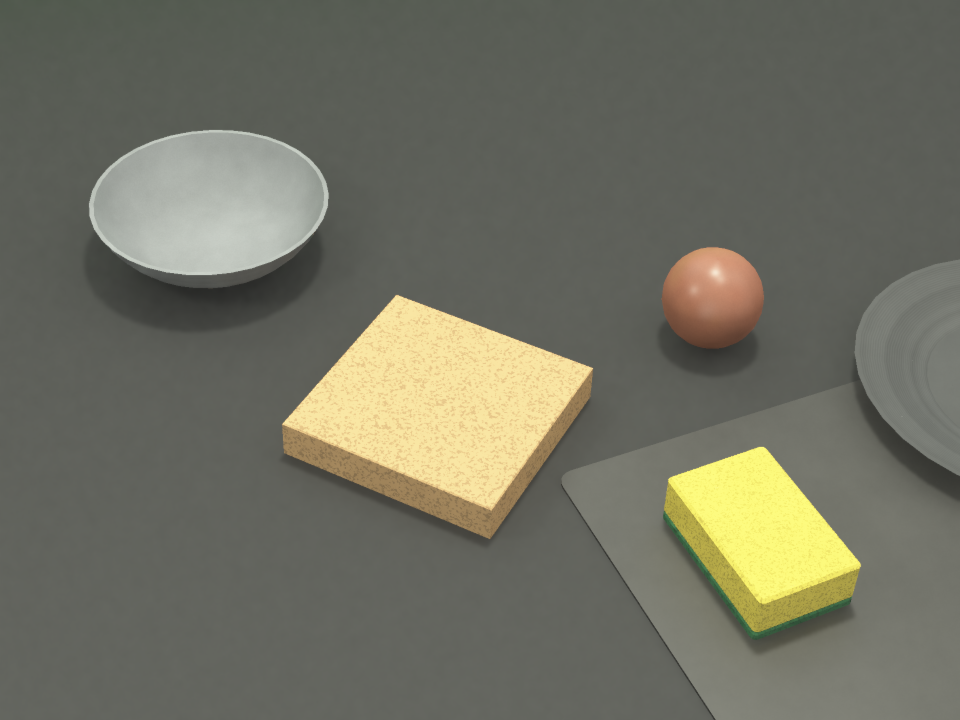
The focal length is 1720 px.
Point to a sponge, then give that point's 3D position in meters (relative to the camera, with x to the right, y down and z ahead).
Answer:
(760, 542), at (0.159, 0.103, 0.977)

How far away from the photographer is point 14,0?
1.445m

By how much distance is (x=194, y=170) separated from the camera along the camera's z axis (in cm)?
124.3

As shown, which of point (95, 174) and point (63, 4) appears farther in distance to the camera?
point (63, 4)

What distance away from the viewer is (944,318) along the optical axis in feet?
3.825

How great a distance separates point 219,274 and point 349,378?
0.120 metres

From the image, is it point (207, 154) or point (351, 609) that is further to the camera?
point (207, 154)

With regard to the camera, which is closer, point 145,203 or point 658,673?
point 658,673

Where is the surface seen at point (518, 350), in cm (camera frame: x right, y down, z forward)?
(2.5, -0.6, 110.4)

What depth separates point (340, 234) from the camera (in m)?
1.228

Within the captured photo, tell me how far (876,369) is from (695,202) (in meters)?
0.219

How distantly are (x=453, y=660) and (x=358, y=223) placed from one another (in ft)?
1.293

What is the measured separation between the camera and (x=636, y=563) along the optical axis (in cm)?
100.8

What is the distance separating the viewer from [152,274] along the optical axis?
1137mm

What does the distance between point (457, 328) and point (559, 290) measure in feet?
0.341

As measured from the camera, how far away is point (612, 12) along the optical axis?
4.787ft

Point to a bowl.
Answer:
(209,207)

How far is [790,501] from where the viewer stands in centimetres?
100.1

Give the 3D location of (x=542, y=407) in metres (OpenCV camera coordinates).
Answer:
(0.039, 0.029, 1.067)
